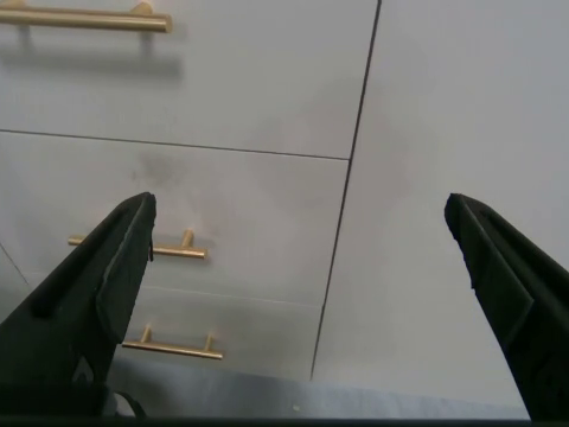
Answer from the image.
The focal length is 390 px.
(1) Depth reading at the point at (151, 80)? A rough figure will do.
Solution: about 12 inches
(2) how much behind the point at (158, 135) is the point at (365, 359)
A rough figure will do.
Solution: about 12 inches
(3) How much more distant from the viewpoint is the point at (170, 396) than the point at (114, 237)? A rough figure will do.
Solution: about 24 inches
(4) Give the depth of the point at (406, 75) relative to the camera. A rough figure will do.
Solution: about 12 inches
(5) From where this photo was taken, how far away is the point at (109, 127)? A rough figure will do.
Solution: about 14 inches
